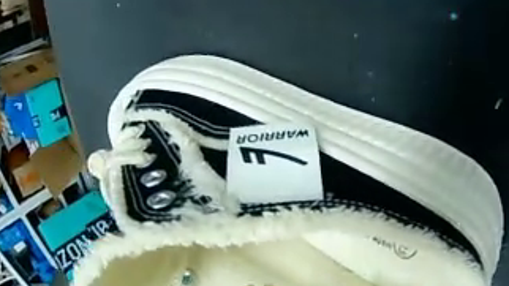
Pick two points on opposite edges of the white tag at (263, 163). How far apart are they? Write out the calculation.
Real span ~ 3.4 cm
Endpoints: (226, 166), (317, 161)
Span in the image = sqrt((317 - 226)**2 + (166 - 161)**2) = 91 px
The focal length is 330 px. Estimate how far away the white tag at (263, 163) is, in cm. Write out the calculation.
Depth = focal length * real span / span in the image = 330 * 3.4 / 91 = 12.3 cm
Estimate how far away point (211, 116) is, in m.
0.157
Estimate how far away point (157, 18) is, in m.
0.213
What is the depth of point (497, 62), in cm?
9.1
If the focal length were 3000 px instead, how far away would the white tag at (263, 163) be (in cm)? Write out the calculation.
Depth = focal length * real span / span in the image = 3000 * 3.4 / 91 = 112.1 cm
